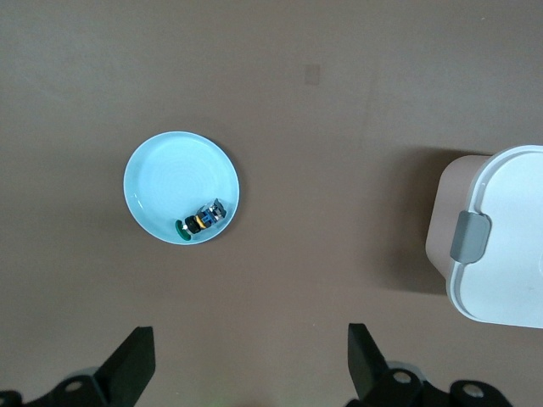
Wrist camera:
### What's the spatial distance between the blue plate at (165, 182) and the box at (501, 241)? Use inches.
19.4 inches.

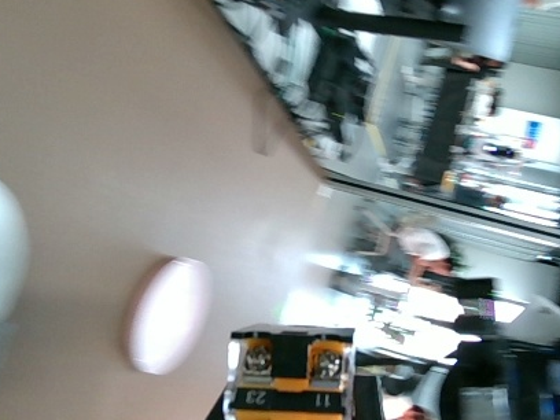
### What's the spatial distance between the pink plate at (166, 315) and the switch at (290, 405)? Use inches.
31.0 inches.

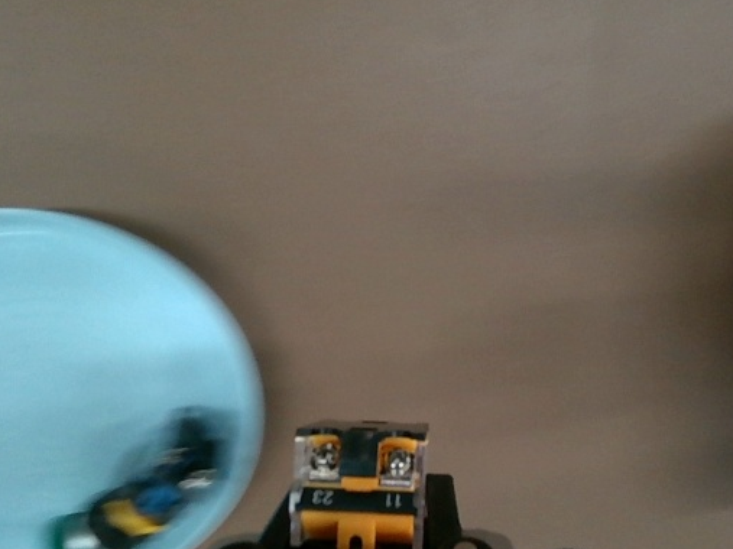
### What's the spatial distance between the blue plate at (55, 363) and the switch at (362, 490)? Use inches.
8.1 inches.

